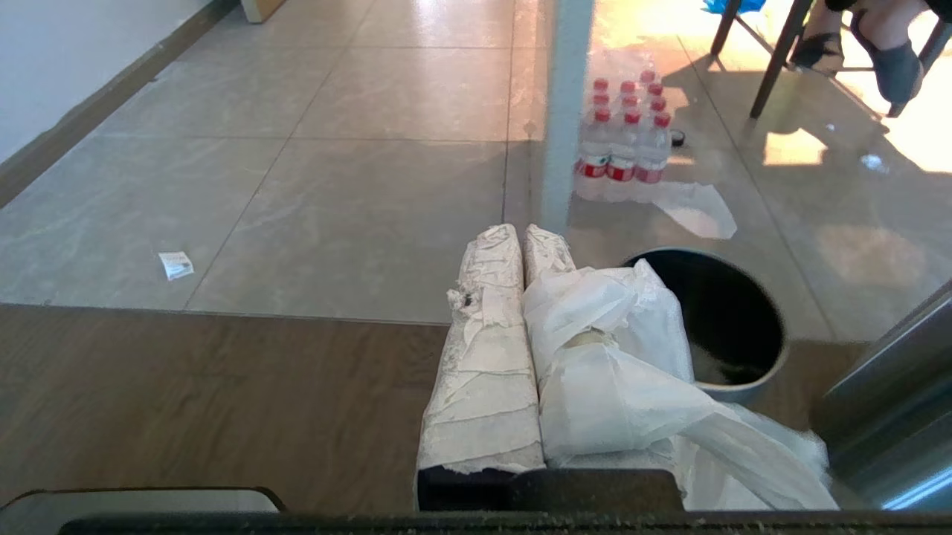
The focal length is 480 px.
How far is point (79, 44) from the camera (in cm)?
140.1
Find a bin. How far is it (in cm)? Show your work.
Position in the image: (714, 319)
Edges: (674, 248), (763, 384)
Apparent size = sqrt((763 - 674)**2 + (384 - 248)**2) = 163 px
Actual size ~ 19.5 cm
Distance from the camera = focal length * actual size / apparent size = 480 * 19.5 / 163 = 57.4 cm
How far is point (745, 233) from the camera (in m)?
1.087
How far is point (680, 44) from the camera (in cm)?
180.1
